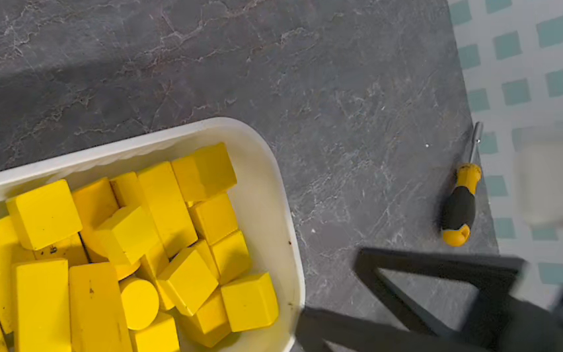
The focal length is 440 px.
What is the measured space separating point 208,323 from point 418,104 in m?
0.395

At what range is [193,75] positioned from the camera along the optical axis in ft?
1.168

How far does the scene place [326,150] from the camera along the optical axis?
0.463m

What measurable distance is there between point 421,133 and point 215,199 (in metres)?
0.349

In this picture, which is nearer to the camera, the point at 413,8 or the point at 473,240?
the point at 413,8

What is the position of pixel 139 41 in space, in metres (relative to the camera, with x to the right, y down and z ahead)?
(-0.109, -0.096, 0.322)

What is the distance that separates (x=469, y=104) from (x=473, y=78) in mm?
34

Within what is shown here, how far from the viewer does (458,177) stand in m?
0.630

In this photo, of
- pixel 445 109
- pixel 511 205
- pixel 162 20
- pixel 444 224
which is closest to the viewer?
pixel 162 20

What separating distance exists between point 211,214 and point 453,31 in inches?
21.08

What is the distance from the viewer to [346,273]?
1.538 feet

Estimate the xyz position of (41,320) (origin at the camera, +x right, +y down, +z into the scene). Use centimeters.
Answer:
(-13.7, 7.8, 22.9)

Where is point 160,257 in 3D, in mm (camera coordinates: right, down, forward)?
(-82, 51, 287)

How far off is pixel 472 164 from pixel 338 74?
9.66 inches

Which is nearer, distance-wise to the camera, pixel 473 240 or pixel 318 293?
pixel 318 293

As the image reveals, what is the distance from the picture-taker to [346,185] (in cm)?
48.1

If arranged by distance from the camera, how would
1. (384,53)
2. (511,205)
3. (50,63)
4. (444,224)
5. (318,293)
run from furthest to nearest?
(511,205), (444,224), (384,53), (318,293), (50,63)

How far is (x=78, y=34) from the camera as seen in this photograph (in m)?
0.288

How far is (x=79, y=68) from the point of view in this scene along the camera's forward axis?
0.286m

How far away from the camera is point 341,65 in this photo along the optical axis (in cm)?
49.3

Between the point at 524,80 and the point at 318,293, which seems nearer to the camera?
the point at 318,293

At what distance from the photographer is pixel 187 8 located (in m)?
0.357

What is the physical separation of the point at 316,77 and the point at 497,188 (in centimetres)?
39.3
